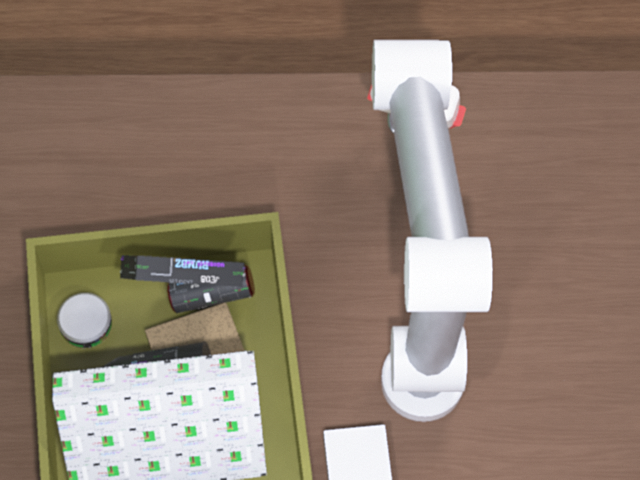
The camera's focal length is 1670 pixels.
Prompt: How far back from the lens is the point at (530, 444)? Report lengths in metres. Answer in JSON.
Response: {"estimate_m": 2.64}

Prompt: Which is more close to camera, the can near (208, 293) or the point at (602, 56)? Answer in JSON.
Response: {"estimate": "can near (208, 293)"}

Prompt: Distance of the box near (162, 420) from the lens? Report lengths in metres. Answer in JSON.
Response: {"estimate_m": 2.44}

Prompt: How far off is the point at (143, 422) from whoever took this picture? Report lengths in metres. Answer in JSON.
Response: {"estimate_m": 2.44}

Prompt: please estimate depth for the point at (243, 297)
Report lengths in metres. Answer in JSON.
Response: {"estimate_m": 2.67}

Prompt: From where this photo was taken, how far away is the point at (133, 292)? Report lengths in metres. Answer in JSON.
Response: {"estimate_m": 2.73}

Prompt: Is the point at (186, 269) nearer than 2 meters to the camera or not? Answer in JSON.
Response: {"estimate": false}

